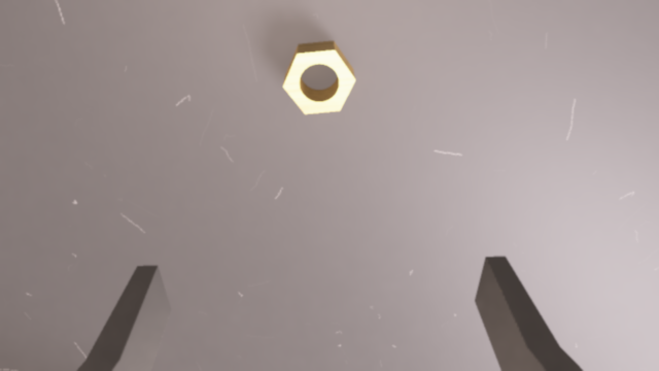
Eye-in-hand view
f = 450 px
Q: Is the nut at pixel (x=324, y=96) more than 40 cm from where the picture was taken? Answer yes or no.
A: No.
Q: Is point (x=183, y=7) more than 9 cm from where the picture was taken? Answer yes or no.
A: Yes.
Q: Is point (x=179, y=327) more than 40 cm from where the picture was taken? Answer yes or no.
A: No.
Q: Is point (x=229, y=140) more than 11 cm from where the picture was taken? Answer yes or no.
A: Yes.
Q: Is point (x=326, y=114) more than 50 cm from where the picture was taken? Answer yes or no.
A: No.
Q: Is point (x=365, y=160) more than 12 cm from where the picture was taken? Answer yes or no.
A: Yes.
